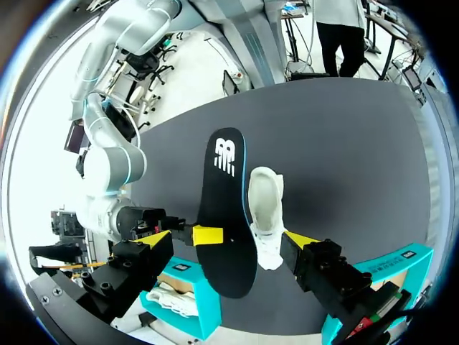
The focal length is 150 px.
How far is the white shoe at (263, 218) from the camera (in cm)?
35.3
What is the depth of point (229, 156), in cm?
21.1
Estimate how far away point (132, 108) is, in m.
2.373
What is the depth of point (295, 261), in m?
0.070
